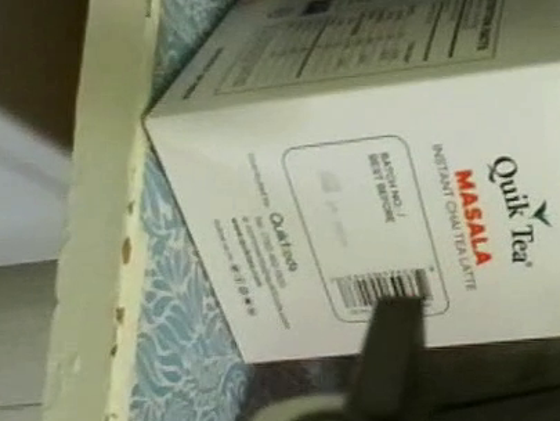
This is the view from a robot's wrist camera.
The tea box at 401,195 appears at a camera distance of 12in.
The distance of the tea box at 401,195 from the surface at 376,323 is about 6in.
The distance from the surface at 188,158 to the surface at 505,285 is 4in.
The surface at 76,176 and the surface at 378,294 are 4in apart.
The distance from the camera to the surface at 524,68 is 11in.
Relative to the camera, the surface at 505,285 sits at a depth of 12in.
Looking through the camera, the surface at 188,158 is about 12in away.
